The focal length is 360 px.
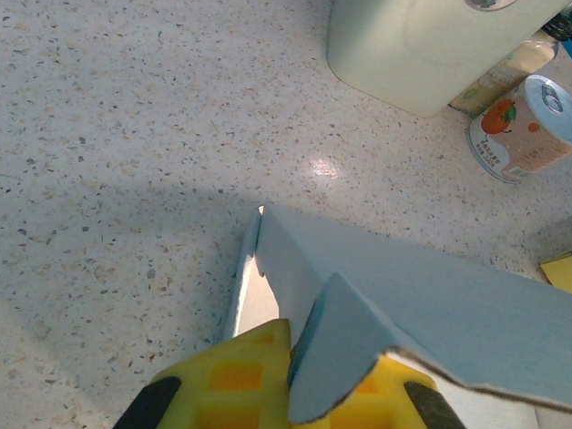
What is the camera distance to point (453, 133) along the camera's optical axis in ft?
1.09

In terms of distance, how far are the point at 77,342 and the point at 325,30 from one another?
309 mm

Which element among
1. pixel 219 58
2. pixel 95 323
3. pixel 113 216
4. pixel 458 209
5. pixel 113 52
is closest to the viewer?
pixel 95 323

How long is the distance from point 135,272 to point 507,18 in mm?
281

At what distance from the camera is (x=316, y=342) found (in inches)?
2.72

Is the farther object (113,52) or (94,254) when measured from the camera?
(113,52)

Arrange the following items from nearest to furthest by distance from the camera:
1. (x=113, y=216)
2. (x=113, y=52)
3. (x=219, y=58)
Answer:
(x=113, y=216) → (x=113, y=52) → (x=219, y=58)

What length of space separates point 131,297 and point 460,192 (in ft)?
0.87

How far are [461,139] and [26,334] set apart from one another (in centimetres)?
35.3

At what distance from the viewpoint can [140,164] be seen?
200mm

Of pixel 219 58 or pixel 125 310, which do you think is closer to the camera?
pixel 125 310

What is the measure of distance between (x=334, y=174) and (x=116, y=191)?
14.2cm

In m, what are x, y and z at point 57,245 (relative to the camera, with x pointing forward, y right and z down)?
(0.167, -0.108, 0.015)

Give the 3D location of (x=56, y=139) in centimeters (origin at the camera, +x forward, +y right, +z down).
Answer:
(18.7, -12.3, -4.0)

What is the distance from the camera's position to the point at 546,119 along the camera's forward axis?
0.934 ft

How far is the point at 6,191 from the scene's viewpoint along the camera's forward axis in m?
0.17

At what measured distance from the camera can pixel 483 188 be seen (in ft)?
1.03

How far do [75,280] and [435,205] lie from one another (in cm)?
25.0

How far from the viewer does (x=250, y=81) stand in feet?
0.85

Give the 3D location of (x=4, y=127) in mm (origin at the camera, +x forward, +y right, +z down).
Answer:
(180, -145, -45)

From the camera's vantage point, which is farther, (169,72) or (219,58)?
(219,58)

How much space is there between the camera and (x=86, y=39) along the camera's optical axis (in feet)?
0.72

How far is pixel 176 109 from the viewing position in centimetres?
22.5
